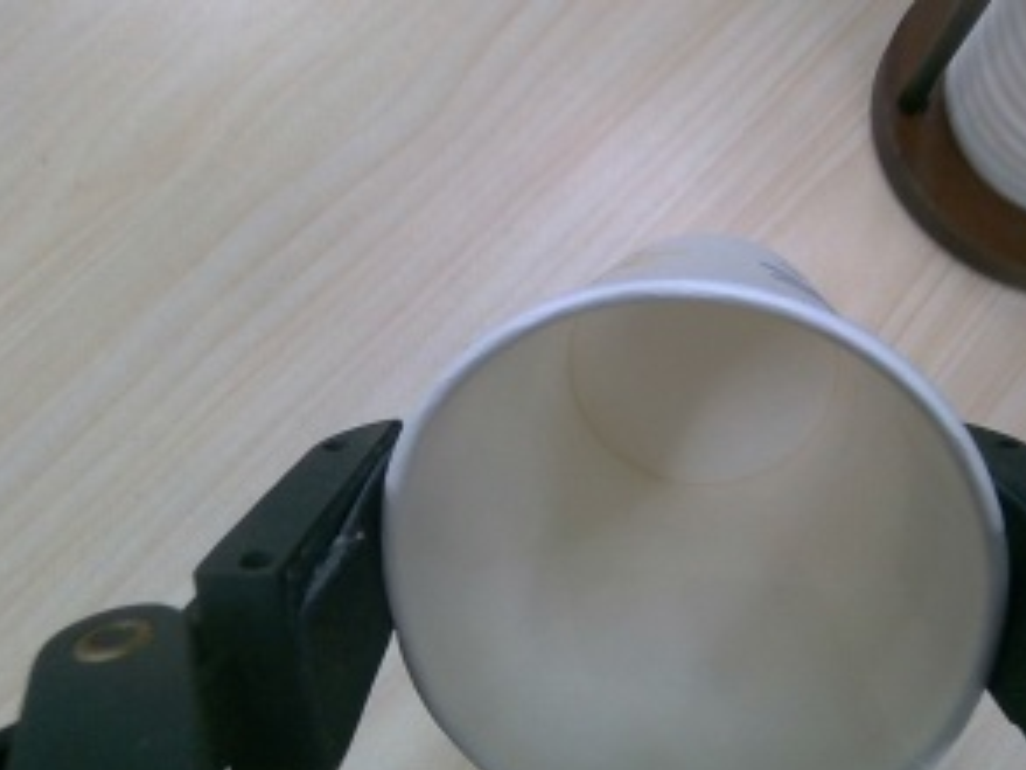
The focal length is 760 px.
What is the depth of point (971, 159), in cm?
20.4
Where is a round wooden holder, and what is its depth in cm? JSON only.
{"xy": [1017, 246], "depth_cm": 20.1}
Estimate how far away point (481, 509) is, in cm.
9.8
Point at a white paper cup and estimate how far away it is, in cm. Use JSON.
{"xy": [695, 516], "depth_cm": 13.4}
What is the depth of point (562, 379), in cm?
13.6
